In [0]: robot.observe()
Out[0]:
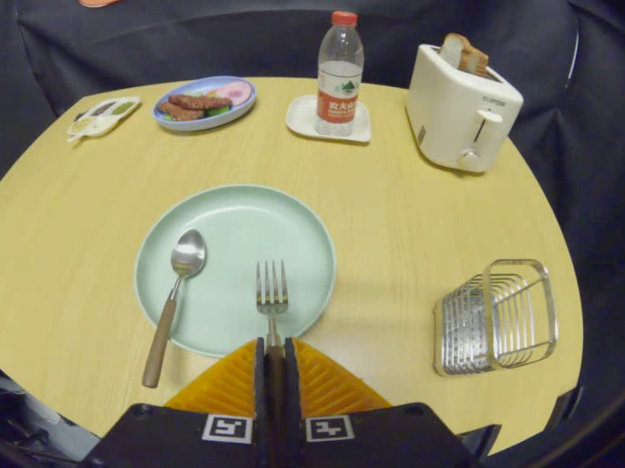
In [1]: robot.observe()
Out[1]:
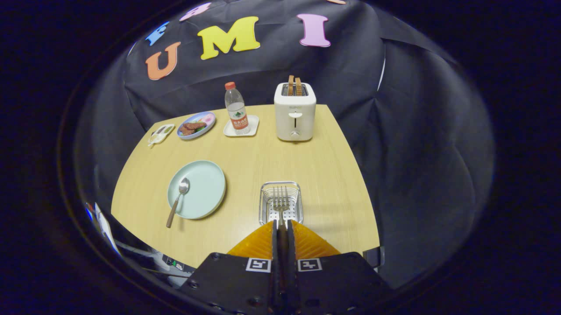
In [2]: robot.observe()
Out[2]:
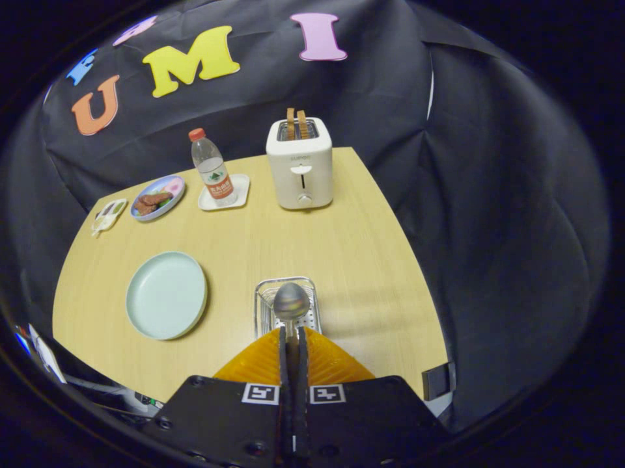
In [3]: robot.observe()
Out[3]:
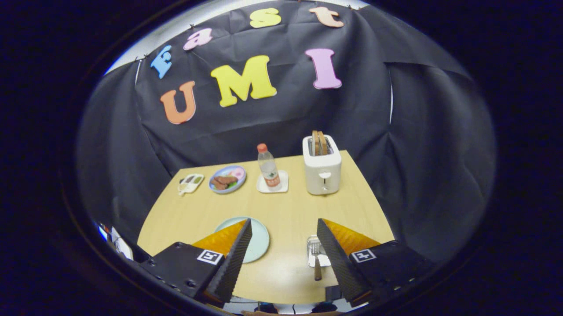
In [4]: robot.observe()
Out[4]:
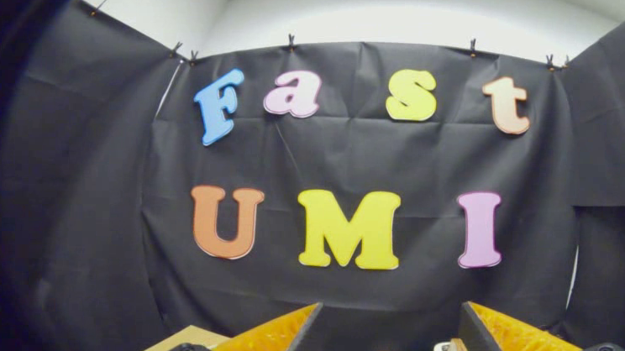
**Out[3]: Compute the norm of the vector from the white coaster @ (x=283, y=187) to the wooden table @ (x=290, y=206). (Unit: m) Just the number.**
0.115

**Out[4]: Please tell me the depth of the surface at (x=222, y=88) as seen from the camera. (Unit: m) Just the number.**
1.204

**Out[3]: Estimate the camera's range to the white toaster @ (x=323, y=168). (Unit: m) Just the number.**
0.427

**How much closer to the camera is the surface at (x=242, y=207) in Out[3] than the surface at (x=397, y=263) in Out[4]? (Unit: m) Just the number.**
0.327

